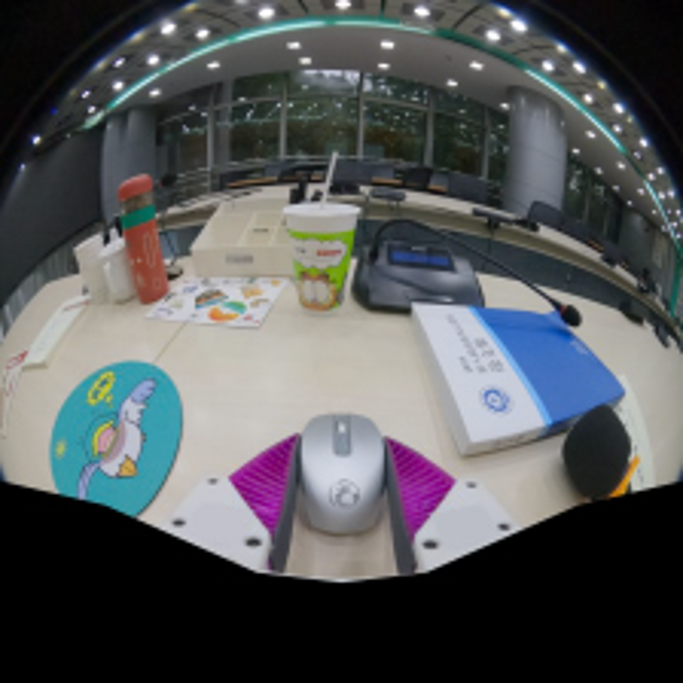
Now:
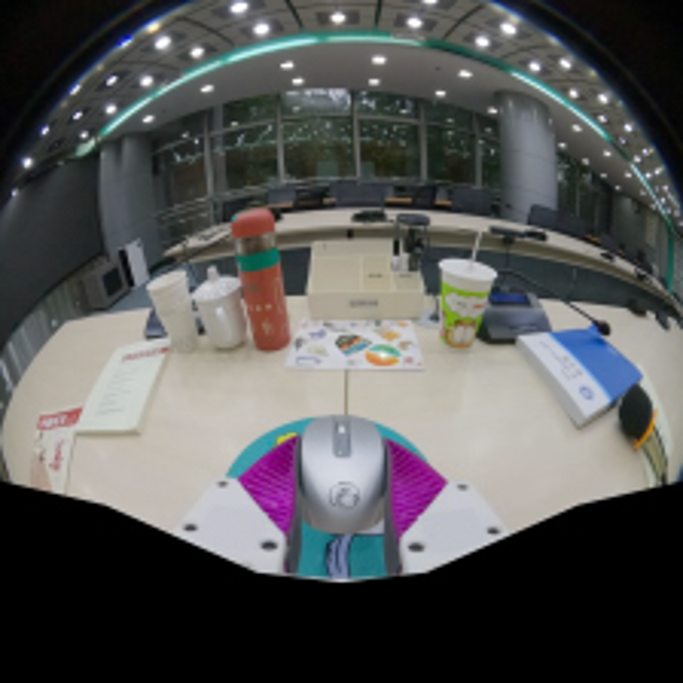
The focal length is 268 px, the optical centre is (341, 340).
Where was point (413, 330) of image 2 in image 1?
[281, 289]
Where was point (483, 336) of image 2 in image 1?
[362, 301]
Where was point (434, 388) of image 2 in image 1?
[251, 351]
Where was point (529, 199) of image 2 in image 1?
[532, 195]
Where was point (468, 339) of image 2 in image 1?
[323, 299]
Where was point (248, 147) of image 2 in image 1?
[257, 123]
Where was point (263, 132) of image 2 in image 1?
[273, 109]
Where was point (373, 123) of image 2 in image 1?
[384, 107]
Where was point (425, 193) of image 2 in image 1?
[419, 176]
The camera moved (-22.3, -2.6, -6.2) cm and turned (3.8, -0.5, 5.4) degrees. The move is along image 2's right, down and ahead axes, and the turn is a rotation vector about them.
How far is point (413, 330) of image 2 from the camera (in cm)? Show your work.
In image 1: (281, 289)
Lens distortion: small
With the camera's turn undone = (281, 289) rotated by (-3.8, 0.5, -5.4) degrees = (280, 313)
Disparity in x = 280 - 413 = -133 px
Pixels from centre = 280 - 341 = -61 px
Depth = (focal length * move right - pixels from centre * move ahead) / disparity = (268 * (-22.3) - (-61) * (-6.2)) / (-133) = (-5976.4 - 378.2) / (-133) = -6354.6 / (-133) = 47.8 cm
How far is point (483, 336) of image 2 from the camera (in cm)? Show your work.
In image 1: (362, 301)
Lens distortion: too large to triangulate
Depth by eye ≈ 43.3 cm
